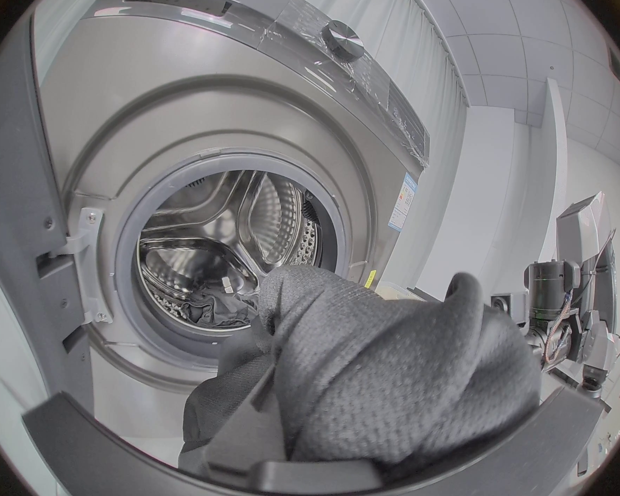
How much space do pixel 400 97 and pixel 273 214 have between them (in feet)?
1.393

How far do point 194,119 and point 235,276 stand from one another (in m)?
0.496

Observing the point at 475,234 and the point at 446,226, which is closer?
the point at 475,234

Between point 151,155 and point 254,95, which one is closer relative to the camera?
point 151,155

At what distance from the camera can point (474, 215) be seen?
171.2 centimetres

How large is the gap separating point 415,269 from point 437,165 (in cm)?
121.9

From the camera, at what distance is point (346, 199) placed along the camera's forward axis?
0.862 feet

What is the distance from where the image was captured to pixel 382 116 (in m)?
0.219

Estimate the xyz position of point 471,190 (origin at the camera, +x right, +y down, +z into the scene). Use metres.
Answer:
(1.994, -0.710, 1.726)

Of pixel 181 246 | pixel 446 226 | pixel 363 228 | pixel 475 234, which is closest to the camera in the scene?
pixel 363 228

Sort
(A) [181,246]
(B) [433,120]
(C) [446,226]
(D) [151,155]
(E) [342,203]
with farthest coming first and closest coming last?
(C) [446,226]
(B) [433,120]
(A) [181,246]
(E) [342,203]
(D) [151,155]

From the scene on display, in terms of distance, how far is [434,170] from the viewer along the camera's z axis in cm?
144.6

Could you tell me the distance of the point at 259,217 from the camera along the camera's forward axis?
509mm

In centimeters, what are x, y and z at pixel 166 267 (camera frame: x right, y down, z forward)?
(-39.6, 5.4, 41.9)

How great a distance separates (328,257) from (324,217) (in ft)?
0.264

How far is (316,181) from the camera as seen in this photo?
0.215 metres

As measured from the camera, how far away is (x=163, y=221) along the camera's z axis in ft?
1.182

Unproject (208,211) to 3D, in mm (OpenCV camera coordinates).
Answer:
(-248, -90, 405)

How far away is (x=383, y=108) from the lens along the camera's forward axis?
0.686ft

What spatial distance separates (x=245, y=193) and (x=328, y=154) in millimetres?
294

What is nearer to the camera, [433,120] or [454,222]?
[433,120]

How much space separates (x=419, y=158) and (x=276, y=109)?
284 mm

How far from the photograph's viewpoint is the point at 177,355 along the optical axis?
195mm
